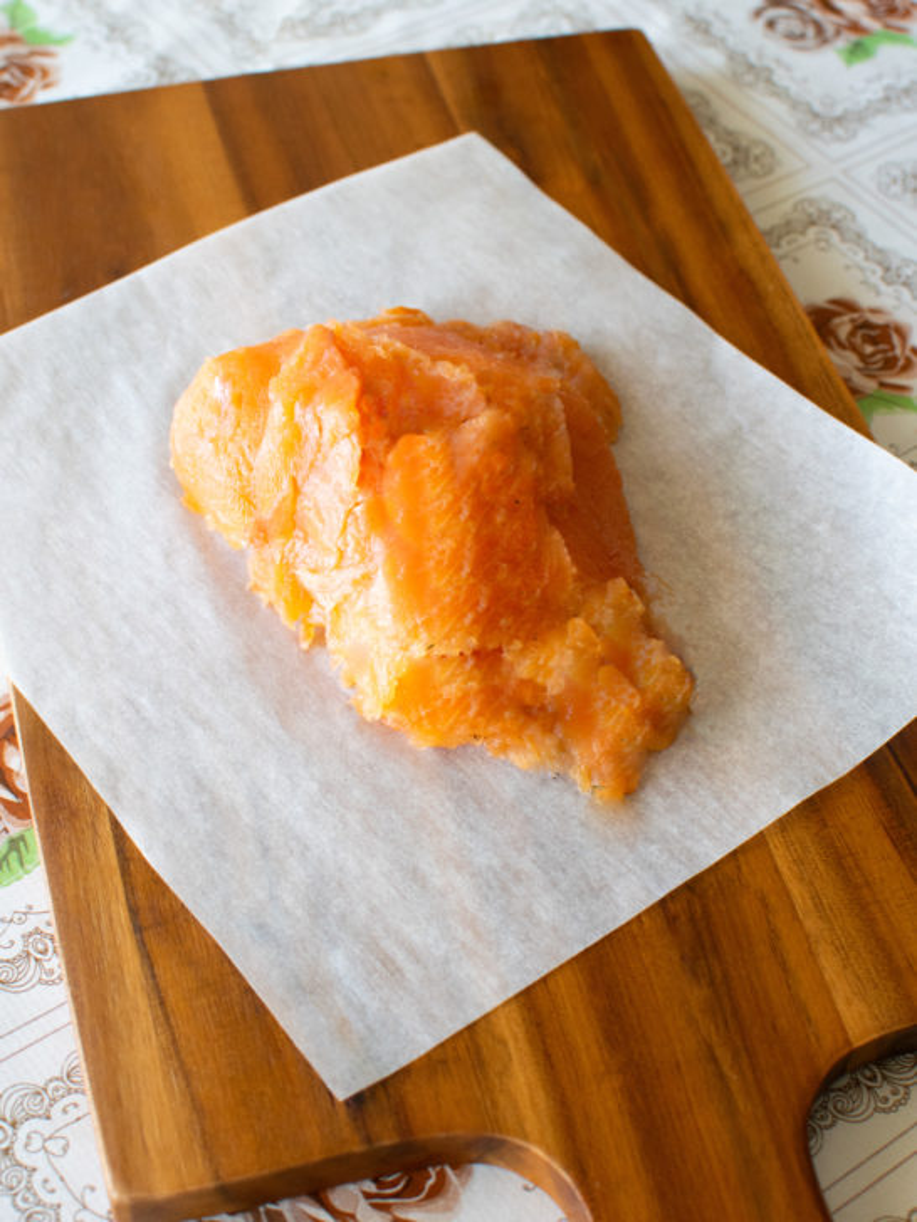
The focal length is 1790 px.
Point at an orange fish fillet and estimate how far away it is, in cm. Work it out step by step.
Position in the image: (444, 531)
Opposite edges: (237, 349), (665, 742)
Apparent span = sqrt((665 - 237)^2 + (742 - 349)^2) = 581 px
True span ≈ 12.5 cm
Depth = focal length * true span / apparent span = 1790 * 12.5 / 581 = 38.5 cm
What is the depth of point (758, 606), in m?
0.405
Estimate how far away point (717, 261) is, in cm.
46.6
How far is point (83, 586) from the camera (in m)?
0.408
